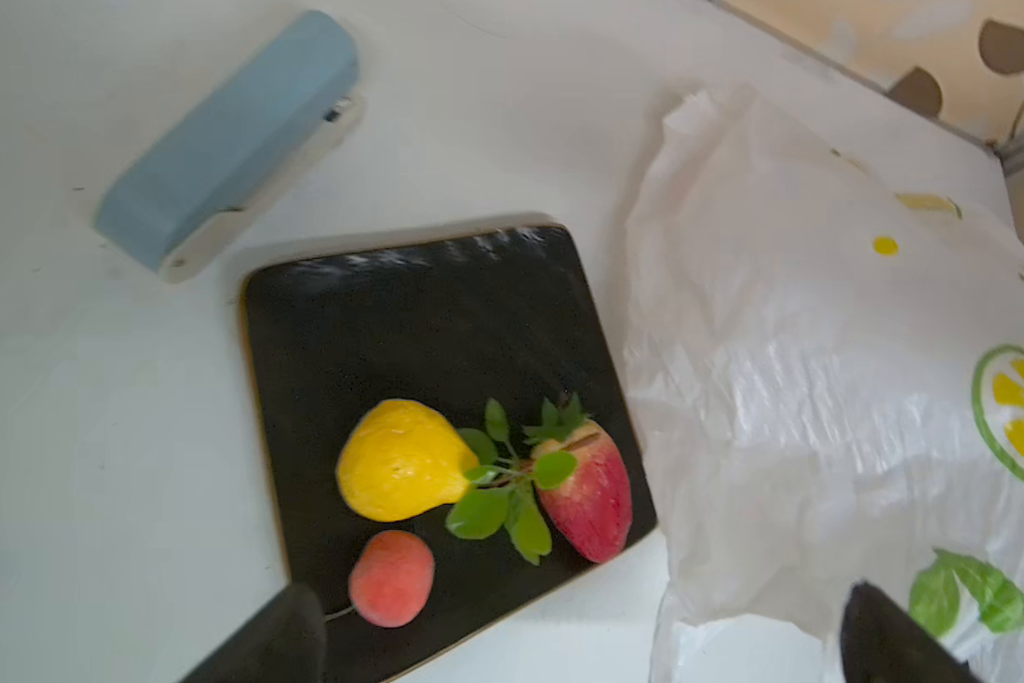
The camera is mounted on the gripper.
[request] Who is nearer to the camera, the yellow lemon-like fruit @ (401, 460) or the dark square tray @ (417, 320)?
[reply] the yellow lemon-like fruit
[request] How long is the blue stapler @ (236, 138) physically?
[reply] about 14.8 centimeters
[request] How far away from the viewer does the red strawberry @ (587, 494) sit?
[reply] about 30.4 centimeters
[request] Any idea how far the white plastic bag @ (826, 364) is from the blue stapler @ (236, 138)?
[reply] about 32.0 centimeters
